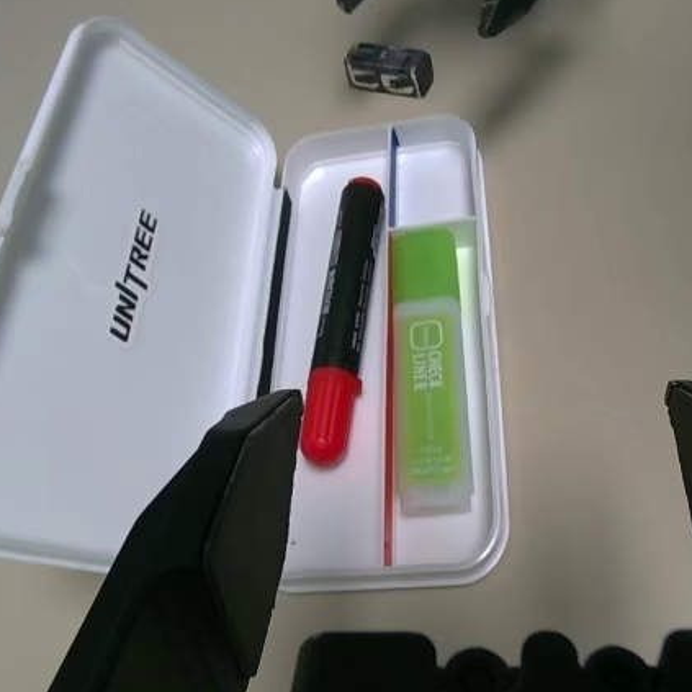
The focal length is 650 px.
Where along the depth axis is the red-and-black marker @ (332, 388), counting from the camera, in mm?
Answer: 229 mm
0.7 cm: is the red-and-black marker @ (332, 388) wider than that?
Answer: Yes
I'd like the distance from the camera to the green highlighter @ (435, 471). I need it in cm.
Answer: 21.0 cm
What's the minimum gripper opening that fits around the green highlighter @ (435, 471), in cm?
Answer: 2.4 cm
